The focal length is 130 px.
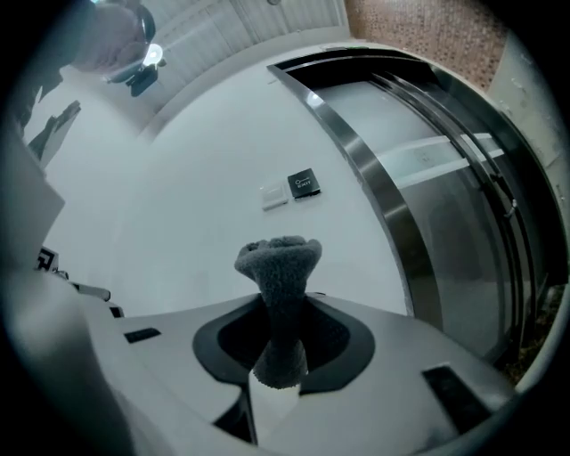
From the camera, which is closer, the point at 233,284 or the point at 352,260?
the point at 352,260

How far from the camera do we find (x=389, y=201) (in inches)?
10.76

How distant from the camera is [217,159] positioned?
0.61 meters

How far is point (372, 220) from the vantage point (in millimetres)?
305

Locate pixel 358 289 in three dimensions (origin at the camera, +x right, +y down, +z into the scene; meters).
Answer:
(0.170, 0.153, 0.271)

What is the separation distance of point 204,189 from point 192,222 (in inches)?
6.44

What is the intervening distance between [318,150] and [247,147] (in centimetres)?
33.7

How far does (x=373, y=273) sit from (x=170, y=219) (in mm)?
910

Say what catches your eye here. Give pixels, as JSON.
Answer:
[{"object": "gray cloth", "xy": [278, 258]}]

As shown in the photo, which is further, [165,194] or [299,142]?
[165,194]

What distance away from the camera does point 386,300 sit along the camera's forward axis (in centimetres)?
23.8

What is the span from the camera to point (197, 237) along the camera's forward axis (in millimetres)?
493

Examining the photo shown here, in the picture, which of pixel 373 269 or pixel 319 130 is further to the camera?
pixel 319 130

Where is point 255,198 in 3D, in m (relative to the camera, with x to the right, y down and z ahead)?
(-0.104, -0.087, 0.453)

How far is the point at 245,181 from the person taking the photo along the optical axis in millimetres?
495

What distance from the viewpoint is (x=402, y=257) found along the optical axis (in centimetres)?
23.2

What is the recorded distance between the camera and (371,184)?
0.984ft

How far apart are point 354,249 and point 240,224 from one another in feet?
1.17
